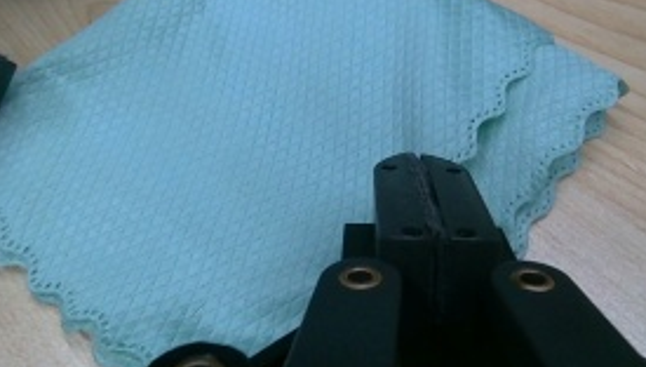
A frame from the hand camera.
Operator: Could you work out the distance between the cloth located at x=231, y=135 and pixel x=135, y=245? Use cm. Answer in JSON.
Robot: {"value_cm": 3.6}
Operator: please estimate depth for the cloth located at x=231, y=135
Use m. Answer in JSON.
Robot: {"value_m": 0.136}
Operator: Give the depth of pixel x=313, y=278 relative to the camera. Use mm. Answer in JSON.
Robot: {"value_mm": 99}
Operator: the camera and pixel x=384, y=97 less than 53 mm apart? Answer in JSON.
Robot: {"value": false}
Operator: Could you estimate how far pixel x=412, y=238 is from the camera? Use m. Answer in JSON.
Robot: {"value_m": 0.074}
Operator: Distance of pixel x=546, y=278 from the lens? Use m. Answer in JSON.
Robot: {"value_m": 0.069}
